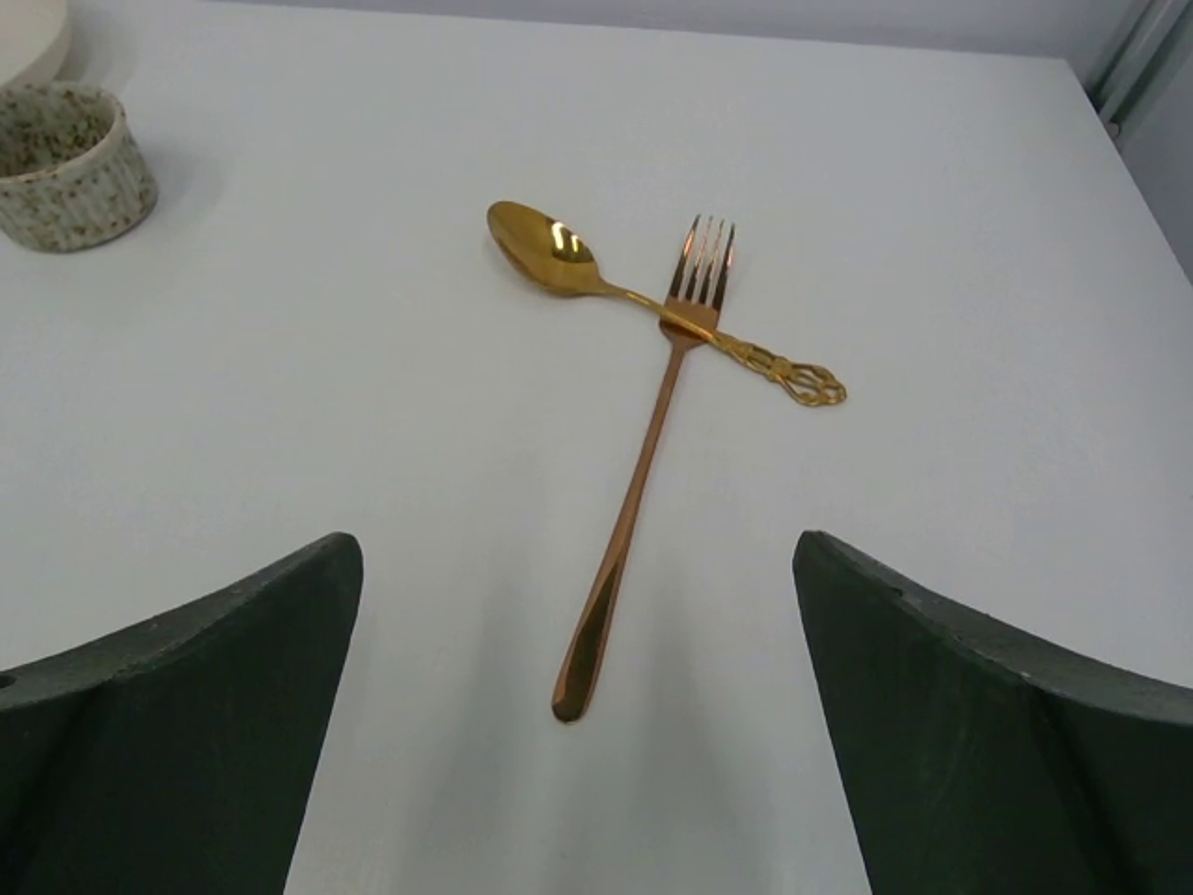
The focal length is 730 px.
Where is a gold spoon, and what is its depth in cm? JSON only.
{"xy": [541, 247], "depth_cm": 30.0}
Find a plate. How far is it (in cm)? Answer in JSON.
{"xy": [43, 56], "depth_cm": 35.6}
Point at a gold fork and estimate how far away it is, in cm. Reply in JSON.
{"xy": [698, 284], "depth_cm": 31.1}
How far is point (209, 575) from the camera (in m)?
0.235
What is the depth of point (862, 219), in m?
0.347
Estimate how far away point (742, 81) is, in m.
0.410
